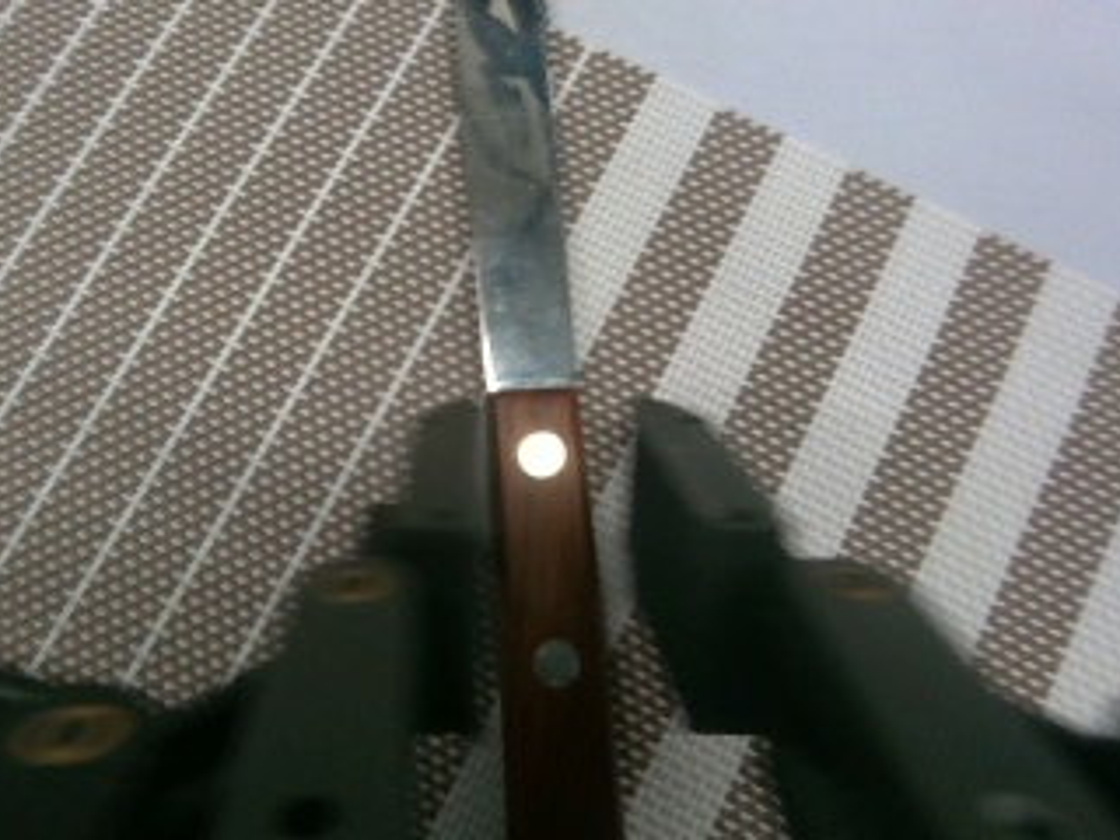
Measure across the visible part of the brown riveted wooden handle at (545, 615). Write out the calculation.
Real span: about 1.1 cm
Endpoints: (503, 618), (601, 613)
Apparent span = sqrt((601 - 503)^2 + (618 - 613)^2) = 98 px
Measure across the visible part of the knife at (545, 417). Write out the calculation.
Real span: about 1.0 cm
Endpoints: (491, 422), (578, 415)
Apparent span = sqrt((578 - 491)^2 + (422 - 415)^2) = 87 px
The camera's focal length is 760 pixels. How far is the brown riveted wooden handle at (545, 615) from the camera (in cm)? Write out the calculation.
Depth = focal length * real span / apparent span = 760 * 1.1 / 98 = 8.5 cm
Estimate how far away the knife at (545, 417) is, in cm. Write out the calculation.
Depth = focal length * real span / apparent span = 760 * 1.0 / 87 = 8.7 cm
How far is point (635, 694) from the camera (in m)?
0.106
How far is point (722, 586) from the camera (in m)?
0.073
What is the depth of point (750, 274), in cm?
11.7
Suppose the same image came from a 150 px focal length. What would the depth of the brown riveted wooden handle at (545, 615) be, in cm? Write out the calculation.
Depth = focal length * real span / apparent span = 150 * 1.1 / 98 = 1.7 cm
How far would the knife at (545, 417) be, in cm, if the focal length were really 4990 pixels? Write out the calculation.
Depth = focal length * real span / apparent span = 4990 * 1.0 / 87 = 57.4 cm
